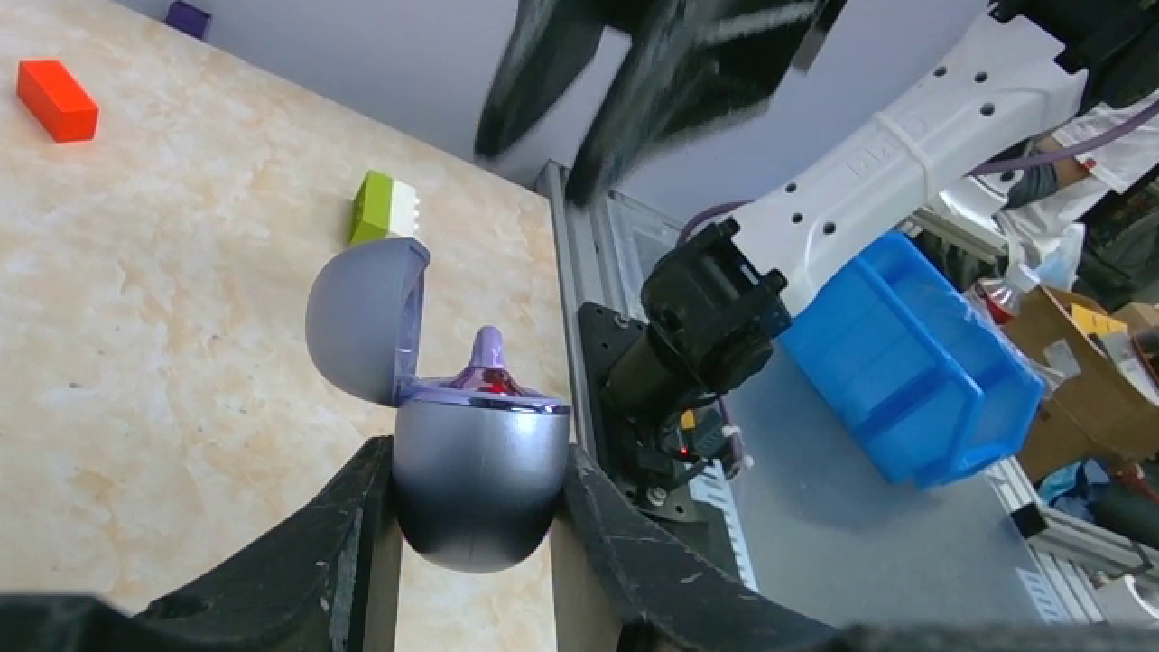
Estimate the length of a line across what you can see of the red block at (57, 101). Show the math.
Actual size ≈ 5.8 cm
Opposite edges: (25, 62), (87, 138)
Size in pixels = √((87 - 25)² + (138 - 62)²) = 98 px
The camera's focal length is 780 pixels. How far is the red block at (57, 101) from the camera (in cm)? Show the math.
Depth = focal length · actual size / size in pixels = 780 · 5.8 / 98 = 46.2 cm
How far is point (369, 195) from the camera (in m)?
0.557
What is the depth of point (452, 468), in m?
0.111
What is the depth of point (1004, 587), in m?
0.675
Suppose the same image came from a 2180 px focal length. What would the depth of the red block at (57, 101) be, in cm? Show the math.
Depth = focal length · actual size / size in pixels = 2180 · 5.8 / 98 = 129.0 cm
